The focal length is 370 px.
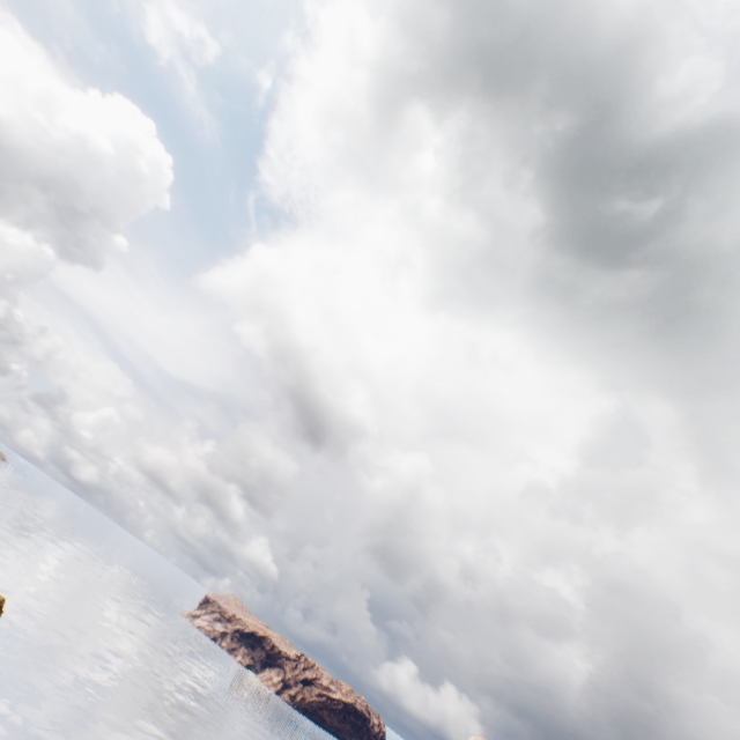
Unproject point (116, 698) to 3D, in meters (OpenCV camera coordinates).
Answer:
(-40.71, 52.76, 59.34)

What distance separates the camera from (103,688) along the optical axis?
5956 centimetres

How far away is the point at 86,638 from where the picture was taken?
2849 inches

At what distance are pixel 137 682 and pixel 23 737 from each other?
3721 cm

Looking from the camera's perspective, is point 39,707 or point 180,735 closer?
point 39,707

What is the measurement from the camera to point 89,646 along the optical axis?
7006 cm

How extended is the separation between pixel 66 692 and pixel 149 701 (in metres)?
20.5

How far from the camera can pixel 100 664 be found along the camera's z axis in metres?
66.5

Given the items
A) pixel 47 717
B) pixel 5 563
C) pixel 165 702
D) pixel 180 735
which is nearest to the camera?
pixel 47 717

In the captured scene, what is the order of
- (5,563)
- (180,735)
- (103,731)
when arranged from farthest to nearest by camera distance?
(5,563)
(180,735)
(103,731)

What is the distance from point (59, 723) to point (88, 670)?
2031 cm

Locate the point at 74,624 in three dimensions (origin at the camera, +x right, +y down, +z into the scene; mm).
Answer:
(-59583, 51421, 74625)

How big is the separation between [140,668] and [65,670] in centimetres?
2549

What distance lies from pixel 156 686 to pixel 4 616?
3254cm

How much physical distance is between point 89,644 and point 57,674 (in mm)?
20108

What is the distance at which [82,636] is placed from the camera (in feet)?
237

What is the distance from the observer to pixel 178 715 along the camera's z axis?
69.1 m

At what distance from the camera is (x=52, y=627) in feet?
221

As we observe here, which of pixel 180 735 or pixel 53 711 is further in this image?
pixel 180 735

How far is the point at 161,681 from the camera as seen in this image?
78062 millimetres

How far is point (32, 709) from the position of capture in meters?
44.2

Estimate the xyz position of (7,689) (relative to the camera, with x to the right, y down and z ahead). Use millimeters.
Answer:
(-43412, 38289, 44312)

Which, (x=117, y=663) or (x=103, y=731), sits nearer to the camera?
(x=103, y=731)
